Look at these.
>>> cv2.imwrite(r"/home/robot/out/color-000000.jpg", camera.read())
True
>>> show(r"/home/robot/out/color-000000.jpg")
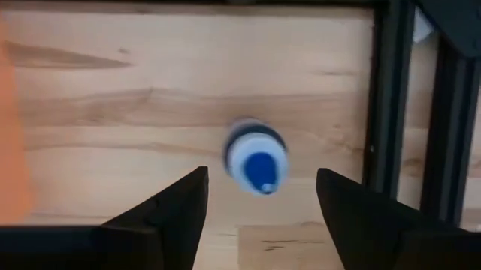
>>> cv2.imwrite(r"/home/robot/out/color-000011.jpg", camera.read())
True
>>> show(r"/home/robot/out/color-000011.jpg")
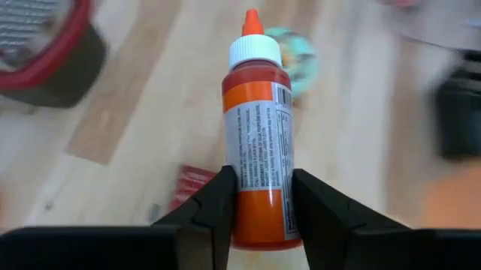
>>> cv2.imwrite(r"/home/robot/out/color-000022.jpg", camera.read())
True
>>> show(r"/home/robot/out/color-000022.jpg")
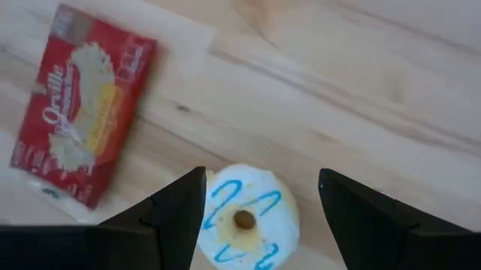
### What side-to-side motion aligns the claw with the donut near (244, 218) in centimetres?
0.8 centimetres to the left

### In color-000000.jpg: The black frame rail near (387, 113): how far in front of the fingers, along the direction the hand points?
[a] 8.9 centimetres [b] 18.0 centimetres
a

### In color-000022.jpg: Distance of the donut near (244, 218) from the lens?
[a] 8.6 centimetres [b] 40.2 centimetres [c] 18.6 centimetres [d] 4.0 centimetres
c

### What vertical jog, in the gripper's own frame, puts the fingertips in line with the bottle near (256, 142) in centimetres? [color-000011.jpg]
1.8 centimetres up

